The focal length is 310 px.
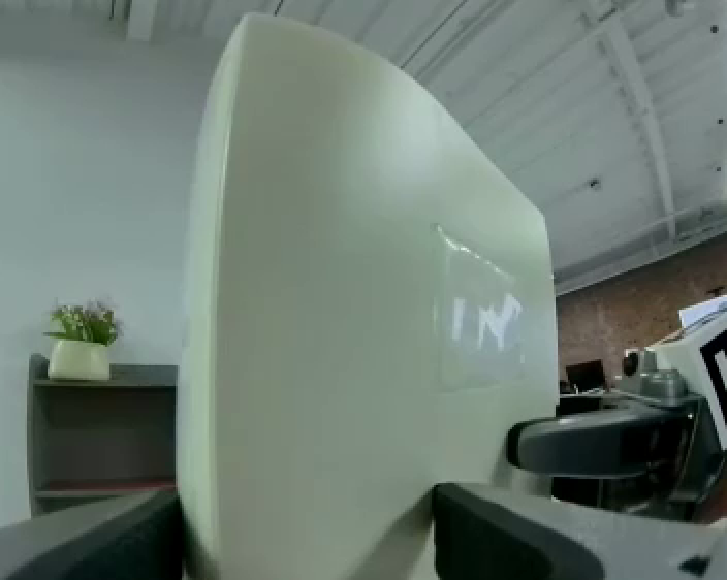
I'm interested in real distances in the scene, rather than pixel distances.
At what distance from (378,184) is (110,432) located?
2.462 feet

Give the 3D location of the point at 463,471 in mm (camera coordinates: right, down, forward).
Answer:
(44, 74, 115)

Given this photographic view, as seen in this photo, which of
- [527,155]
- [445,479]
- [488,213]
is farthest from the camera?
[527,155]

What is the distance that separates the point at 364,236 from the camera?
110 millimetres

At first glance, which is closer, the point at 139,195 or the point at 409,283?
the point at 409,283

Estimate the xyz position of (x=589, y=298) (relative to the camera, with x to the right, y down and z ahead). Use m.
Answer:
(3.700, 0.025, 4.686)

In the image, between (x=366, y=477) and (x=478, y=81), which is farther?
(x=478, y=81)

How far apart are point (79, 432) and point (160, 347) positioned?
0.272 m

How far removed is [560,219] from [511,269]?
12.966 feet

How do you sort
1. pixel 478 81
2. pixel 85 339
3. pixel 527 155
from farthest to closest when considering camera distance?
pixel 527 155 > pixel 478 81 > pixel 85 339

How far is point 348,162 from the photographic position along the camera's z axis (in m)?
0.113

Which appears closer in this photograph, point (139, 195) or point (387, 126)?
point (387, 126)

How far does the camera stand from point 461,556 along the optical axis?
8.4 cm

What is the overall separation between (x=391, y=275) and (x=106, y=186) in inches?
38.42

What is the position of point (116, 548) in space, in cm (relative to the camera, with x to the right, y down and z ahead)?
(-6.1, 6.4, 4.7)

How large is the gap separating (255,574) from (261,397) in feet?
0.185

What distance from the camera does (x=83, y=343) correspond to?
0.456 m

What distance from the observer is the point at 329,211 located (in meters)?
0.105

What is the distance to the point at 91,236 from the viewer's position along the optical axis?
2.068 ft

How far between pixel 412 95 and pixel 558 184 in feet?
11.046

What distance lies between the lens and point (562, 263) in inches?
172.47

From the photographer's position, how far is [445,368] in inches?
4.66

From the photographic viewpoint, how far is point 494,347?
14.0 centimetres
